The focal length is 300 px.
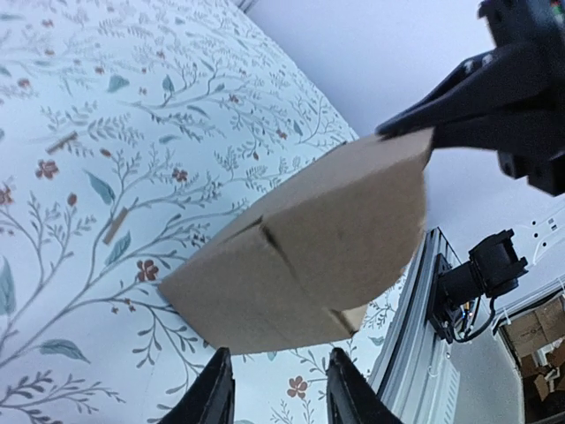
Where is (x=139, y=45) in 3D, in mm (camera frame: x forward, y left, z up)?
(288, 163, 187)

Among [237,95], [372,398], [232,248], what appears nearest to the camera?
[372,398]

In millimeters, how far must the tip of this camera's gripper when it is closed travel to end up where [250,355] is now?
103

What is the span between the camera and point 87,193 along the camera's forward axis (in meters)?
0.169

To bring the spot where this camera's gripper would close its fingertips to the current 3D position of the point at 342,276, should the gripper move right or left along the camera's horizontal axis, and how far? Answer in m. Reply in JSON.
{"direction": "right", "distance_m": 0.020}

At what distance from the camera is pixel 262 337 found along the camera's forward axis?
0.139 meters

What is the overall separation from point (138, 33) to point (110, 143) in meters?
0.200

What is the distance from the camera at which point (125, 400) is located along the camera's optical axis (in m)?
0.120

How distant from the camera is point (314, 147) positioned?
418 millimetres

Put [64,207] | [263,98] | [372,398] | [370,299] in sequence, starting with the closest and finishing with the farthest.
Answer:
[372,398] < [370,299] < [64,207] < [263,98]

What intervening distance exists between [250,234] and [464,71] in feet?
0.422

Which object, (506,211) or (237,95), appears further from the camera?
(506,211)

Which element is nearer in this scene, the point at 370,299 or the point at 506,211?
the point at 370,299

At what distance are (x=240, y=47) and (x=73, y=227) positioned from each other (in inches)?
16.90

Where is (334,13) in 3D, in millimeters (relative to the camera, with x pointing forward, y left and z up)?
(583, -123, 441)

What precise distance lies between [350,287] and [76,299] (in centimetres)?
14.1

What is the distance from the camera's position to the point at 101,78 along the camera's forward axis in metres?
0.228

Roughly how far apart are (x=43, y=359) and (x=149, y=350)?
0.060 metres

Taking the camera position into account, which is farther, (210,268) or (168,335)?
(168,335)

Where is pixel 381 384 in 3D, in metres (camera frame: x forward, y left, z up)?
(0.264, -0.106, -0.184)

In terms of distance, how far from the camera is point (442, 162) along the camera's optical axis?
0.578 meters

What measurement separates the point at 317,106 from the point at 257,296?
46.9cm

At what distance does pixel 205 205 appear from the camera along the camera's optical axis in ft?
0.761

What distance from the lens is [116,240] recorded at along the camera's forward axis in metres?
0.167

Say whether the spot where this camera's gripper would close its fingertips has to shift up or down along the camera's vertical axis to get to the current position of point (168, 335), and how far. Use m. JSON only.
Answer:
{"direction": "down", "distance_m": 0.022}

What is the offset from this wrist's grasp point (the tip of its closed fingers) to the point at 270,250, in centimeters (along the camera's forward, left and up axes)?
(1.4, 0.4, 3.7)

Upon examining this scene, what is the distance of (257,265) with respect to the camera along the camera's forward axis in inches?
4.45
